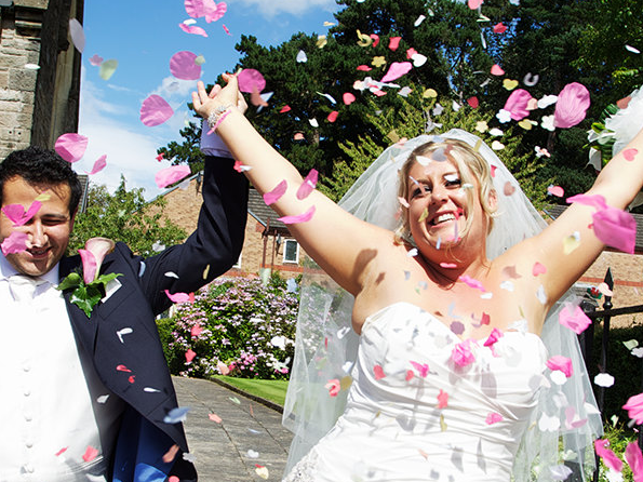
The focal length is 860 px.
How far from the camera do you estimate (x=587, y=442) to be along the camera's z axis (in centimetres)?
295

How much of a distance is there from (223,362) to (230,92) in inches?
563

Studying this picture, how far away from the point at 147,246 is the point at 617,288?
87.6 feet

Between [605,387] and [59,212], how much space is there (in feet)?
6.44

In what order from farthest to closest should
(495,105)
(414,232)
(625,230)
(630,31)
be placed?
1. (495,105)
2. (630,31)
3. (414,232)
4. (625,230)

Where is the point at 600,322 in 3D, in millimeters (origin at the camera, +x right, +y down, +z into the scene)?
(1194, 354, 3693)

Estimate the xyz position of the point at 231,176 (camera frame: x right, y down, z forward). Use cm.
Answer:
(-29, -20, 282)

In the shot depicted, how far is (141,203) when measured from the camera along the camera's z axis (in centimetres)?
2058

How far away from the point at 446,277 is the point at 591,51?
52.8 feet

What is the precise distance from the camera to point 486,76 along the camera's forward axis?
3082cm

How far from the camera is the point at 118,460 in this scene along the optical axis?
2.79 meters

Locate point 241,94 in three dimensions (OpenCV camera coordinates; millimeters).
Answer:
(-256, -463, 2821)

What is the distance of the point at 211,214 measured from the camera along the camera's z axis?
2840 mm

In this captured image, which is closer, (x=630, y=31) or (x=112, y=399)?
(x=112, y=399)

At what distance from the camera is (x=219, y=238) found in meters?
2.84

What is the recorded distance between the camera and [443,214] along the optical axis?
8.64ft

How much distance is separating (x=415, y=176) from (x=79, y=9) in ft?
73.5

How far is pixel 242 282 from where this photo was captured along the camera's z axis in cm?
1878

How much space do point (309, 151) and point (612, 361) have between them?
54.9 feet

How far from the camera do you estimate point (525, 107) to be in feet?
9.29

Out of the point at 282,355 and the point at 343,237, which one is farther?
the point at 282,355

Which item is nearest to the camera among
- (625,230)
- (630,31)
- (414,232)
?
(625,230)
